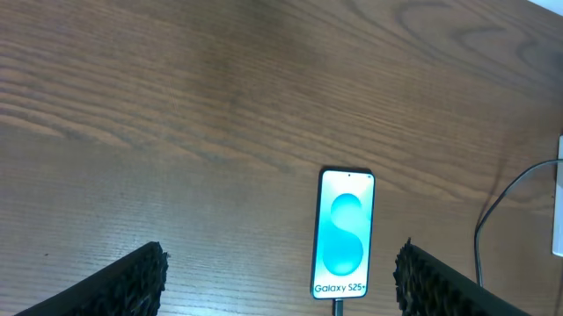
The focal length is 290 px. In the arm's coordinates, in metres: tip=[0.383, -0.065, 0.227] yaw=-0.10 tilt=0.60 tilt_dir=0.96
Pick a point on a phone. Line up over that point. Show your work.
Phone: pixel (347, 183)
Where the gripper would land: (215, 199)
Gap right in the image ≈ 0.157 m
Gap up in the image ≈ 0.019 m
Image right, in the arm's axes = (cos(yaw), sin(yaw)) = (cos(-0.10), sin(-0.10)) = (0.995, -0.100)
Image up, in the arm's axes = (-sin(yaw), cos(yaw)) = (0.100, 0.995)
Move = gap right × image right + gap up × image up = 0.157 × (0.995, -0.100) + 0.019 × (0.100, 0.995) = (0.158, 0.003) m
New position = tip + move = (0.383, -0.065) + (0.158, 0.003) = (0.541, -0.062) m
Length of the move = √(0.158² + 0.003²) = 0.158 m
Lined up before moving (within 0.02 m)? 0.158 ≥ 0.02, so no
